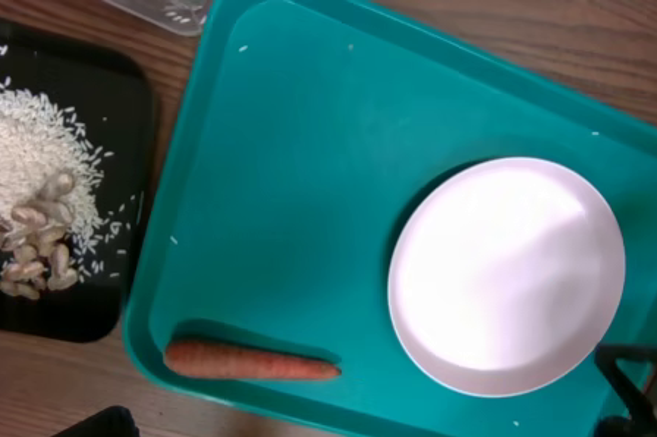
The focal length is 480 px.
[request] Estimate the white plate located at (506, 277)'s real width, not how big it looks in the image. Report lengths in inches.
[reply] 7.4 in
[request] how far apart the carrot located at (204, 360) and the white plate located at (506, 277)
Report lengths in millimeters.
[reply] 236 mm
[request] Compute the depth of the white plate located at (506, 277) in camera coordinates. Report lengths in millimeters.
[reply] 375 mm
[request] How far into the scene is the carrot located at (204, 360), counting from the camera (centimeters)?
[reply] 34.2 cm
